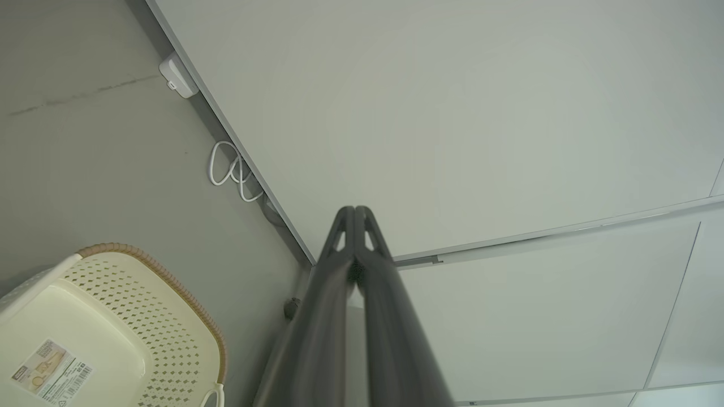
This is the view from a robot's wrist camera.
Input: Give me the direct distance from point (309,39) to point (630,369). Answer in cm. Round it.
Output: It's about 186 centimetres.
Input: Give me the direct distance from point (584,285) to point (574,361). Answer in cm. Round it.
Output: It's about 54 centimetres.
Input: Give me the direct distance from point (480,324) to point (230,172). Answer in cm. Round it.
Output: It's about 108 centimetres.
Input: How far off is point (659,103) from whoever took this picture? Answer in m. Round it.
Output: Around 0.59 metres.
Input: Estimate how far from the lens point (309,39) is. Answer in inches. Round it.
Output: Its depth is about 23 inches.
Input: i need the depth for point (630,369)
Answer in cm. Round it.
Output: 119 centimetres, roughly.
